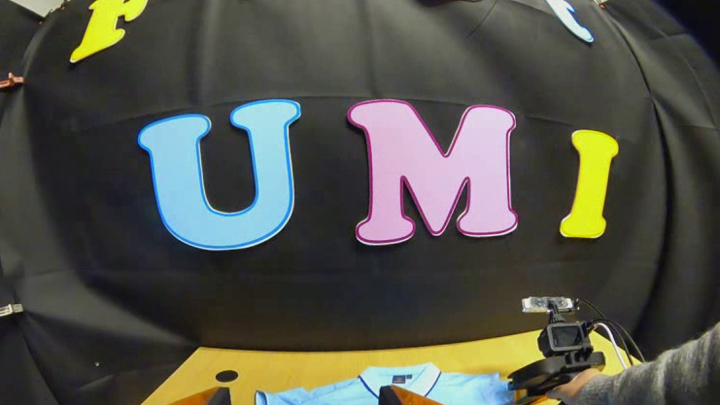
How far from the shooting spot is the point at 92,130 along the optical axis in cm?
52.5

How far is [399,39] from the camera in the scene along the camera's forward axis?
1.984 ft

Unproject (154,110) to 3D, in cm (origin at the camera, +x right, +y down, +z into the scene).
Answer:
(-42.8, -25.2, 54.7)

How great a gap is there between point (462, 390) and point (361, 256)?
1.235ft

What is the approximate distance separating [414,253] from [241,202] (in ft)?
1.209

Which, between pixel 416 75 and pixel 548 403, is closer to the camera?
pixel 548 403

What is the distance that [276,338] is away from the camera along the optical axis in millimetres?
659

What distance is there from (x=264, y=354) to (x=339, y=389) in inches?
10.05

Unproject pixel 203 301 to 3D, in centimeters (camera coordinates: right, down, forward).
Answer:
(-35.6, 25.2, 61.2)

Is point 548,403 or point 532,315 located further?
point 532,315

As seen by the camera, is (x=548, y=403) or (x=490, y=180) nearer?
(x=548, y=403)

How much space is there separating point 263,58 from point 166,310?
2.309 ft

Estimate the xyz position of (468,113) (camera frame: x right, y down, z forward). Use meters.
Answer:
(0.234, -0.219, 0.611)

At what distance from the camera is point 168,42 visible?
1.800 ft

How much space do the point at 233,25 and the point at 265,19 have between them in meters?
0.074

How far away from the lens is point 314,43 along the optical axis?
0.589 metres

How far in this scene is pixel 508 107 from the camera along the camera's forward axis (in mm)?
620

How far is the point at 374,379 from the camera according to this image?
0.551 metres

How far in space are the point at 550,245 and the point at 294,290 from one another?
619mm

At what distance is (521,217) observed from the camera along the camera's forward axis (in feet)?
2.092

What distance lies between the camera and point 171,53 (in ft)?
1.804
